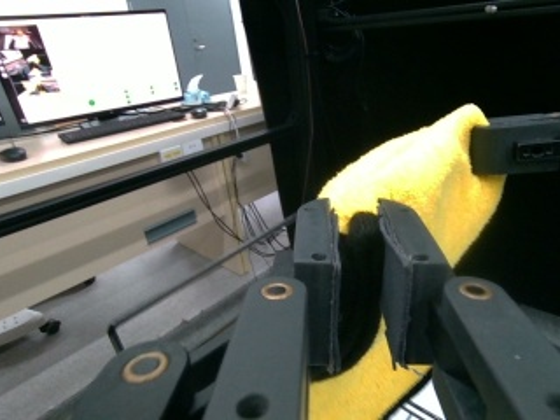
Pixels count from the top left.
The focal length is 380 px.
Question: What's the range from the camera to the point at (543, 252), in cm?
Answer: ~105.2 centimeters

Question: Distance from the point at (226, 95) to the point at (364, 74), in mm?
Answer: ~868 millimeters

